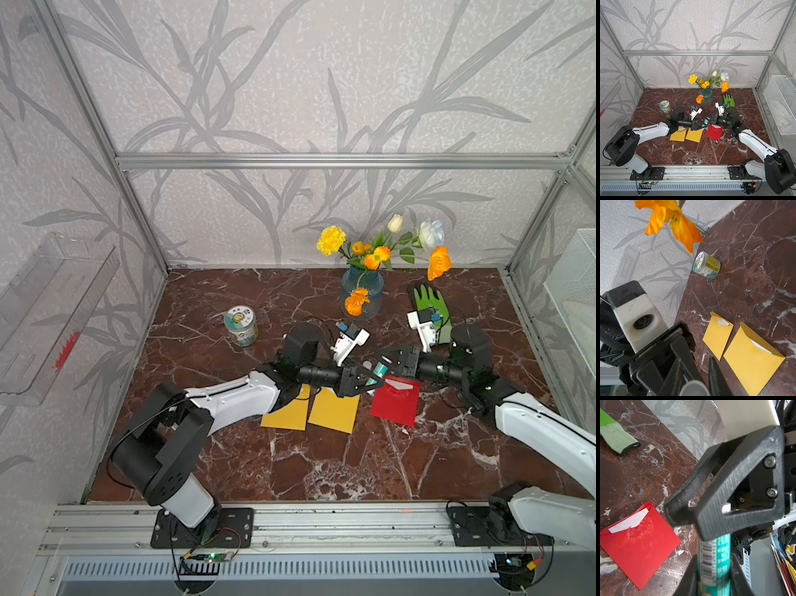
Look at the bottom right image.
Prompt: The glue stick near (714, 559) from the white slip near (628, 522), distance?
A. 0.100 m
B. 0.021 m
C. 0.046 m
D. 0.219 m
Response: D.

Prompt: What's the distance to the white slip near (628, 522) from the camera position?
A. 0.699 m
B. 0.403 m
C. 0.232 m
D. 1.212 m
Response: C.

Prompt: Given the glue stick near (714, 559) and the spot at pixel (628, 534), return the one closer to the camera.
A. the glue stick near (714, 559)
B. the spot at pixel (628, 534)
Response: A.

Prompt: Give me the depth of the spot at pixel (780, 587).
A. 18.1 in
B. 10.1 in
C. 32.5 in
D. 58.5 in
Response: A.

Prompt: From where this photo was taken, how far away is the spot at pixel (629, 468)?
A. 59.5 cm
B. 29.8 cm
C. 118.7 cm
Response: B.

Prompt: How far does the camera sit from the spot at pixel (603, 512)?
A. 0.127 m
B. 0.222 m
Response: B.

